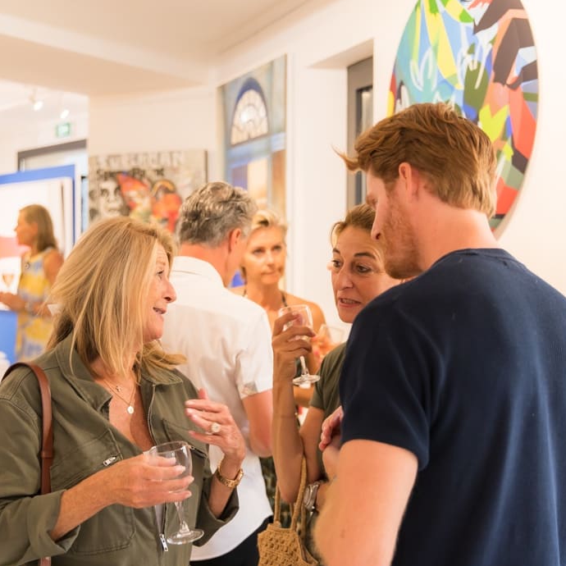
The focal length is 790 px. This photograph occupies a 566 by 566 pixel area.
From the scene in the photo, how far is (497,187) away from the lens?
2.68 meters

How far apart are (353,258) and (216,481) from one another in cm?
65

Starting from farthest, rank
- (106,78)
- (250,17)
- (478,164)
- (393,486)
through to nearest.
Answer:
(106,78) > (250,17) > (478,164) > (393,486)

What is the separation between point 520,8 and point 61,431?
1966 millimetres

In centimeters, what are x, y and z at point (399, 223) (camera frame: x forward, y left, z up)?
(130, -19, 10)

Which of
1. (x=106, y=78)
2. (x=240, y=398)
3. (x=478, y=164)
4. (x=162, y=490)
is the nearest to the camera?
(x=478, y=164)

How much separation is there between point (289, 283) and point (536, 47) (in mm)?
2316

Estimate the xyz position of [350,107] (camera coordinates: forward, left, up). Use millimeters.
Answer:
(4391, -376, 974)

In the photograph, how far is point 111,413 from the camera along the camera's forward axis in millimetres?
1774

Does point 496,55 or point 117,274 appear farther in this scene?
point 496,55

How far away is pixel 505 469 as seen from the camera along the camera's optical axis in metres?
1.13

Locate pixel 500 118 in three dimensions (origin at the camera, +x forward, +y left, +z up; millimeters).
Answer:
(2666, -738, 558)

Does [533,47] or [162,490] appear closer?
[162,490]

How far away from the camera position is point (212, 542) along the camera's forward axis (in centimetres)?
227

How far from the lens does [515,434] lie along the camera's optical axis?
1.14 m

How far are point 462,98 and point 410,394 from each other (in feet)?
6.79

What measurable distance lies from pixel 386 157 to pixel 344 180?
10.3 feet

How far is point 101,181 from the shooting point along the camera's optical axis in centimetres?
614

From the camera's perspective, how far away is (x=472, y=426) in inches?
43.6

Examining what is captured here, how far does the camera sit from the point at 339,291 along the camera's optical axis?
2030 mm

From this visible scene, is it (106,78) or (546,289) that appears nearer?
(546,289)

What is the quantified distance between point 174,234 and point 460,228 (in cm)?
471

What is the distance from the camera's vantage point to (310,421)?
1.96 m
